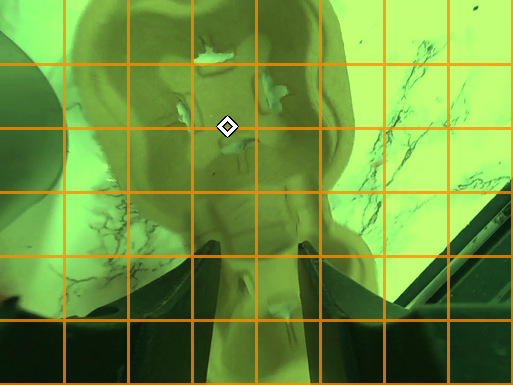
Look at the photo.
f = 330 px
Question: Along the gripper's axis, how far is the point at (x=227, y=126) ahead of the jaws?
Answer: 6.5 cm

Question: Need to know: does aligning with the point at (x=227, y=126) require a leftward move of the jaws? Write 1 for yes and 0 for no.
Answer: 1

